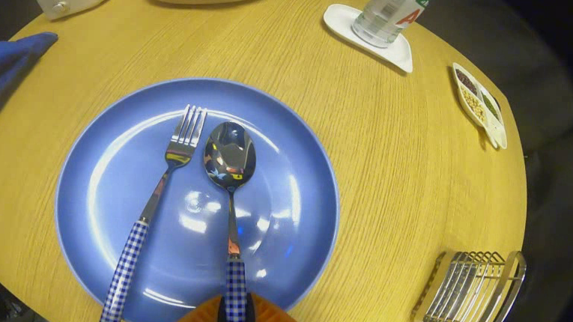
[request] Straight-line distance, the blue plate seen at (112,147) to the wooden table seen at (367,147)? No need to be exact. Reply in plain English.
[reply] The distance separating the blue plate seen at (112,147) and the wooden table seen at (367,147) is roughly 0.22 metres.
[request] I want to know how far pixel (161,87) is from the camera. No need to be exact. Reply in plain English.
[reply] From the viewpoint of this photo, pixel (161,87) is 0.16 metres away.
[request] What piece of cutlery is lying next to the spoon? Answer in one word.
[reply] Fork
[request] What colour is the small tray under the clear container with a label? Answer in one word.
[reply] White
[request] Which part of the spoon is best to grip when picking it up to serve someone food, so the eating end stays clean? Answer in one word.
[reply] Handle
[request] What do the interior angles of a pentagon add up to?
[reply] 540 degrees
